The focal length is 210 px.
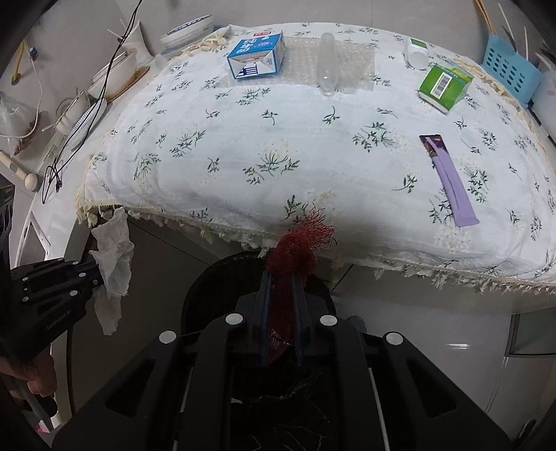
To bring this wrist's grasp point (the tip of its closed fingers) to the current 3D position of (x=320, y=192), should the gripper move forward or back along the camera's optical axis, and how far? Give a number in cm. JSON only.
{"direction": "forward", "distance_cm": 3.0}

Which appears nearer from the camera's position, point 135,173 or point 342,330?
point 342,330

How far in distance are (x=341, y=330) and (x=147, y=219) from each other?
30.4 cm

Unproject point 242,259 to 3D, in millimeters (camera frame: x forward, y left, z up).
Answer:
(389, 76, -61)

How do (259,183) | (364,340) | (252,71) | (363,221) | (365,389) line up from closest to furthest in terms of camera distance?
(365,389), (364,340), (363,221), (259,183), (252,71)

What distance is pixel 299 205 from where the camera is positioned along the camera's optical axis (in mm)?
160

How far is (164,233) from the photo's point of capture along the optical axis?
1.585 feet

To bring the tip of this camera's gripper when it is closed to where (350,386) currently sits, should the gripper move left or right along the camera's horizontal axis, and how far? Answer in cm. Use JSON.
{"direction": "right", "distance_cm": 1.8}

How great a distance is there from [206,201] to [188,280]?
523 millimetres

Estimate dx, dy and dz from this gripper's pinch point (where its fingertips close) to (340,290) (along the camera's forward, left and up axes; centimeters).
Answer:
(77.6, -25.6, -24.9)

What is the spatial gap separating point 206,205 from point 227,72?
0.819 feet

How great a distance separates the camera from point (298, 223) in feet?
0.551

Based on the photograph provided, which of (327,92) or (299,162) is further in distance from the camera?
(327,92)

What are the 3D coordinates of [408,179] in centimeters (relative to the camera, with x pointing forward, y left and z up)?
(15.9, -10.8, 4.0)

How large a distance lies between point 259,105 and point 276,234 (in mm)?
155

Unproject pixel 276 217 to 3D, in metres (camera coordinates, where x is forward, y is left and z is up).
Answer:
(0.171, 0.006, 0.007)

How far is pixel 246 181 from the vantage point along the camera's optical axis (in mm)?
177

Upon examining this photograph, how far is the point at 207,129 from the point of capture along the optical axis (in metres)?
0.221

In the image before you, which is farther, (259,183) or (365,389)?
(259,183)

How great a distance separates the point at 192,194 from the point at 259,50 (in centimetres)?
20.5

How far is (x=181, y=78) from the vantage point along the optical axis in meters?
0.312

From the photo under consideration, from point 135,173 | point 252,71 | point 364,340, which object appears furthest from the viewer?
point 252,71

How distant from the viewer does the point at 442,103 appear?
0.173 meters

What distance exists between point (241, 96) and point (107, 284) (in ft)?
0.851

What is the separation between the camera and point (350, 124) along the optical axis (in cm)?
19.0

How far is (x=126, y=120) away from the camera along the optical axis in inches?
11.35

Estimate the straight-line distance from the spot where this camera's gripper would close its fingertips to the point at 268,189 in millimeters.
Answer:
78
